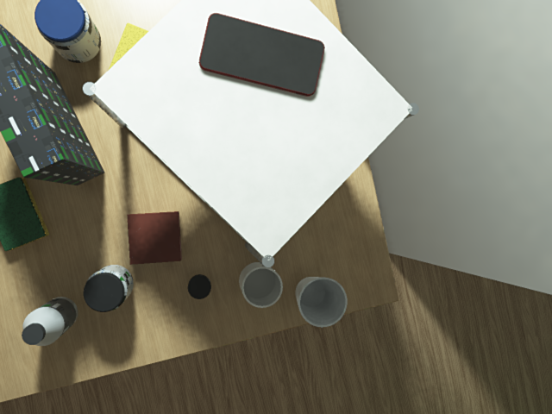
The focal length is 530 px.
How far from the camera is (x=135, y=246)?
0.916 meters

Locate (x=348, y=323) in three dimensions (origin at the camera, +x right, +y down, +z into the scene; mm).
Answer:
(231, 371, 1686)

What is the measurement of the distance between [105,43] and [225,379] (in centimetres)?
108.3

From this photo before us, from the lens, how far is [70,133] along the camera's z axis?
2.611 feet

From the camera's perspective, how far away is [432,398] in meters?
1.725

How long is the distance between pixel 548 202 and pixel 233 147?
51.5 centimetres

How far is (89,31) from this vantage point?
85.0 centimetres

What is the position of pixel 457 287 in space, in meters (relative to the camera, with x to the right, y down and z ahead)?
(0.593, 0.263, 1.735)

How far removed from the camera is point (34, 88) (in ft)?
2.297

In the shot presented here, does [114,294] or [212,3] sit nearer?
[212,3]

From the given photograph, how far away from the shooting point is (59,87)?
2.978 ft

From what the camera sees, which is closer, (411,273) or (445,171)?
(445,171)

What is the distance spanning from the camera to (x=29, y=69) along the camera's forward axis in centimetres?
72.7

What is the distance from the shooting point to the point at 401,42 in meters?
1.240

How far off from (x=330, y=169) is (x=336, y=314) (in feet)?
1.034

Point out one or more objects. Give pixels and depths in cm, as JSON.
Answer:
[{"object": "jar", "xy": [68, 29], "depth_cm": 81.6}, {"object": "bottle", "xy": [49, 322], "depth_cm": 81.2}, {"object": "sponge", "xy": [19, 215], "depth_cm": 90.1}, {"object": "cap", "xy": [199, 286], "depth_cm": 94.7}]

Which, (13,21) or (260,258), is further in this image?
(13,21)

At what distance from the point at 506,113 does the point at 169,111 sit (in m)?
0.571
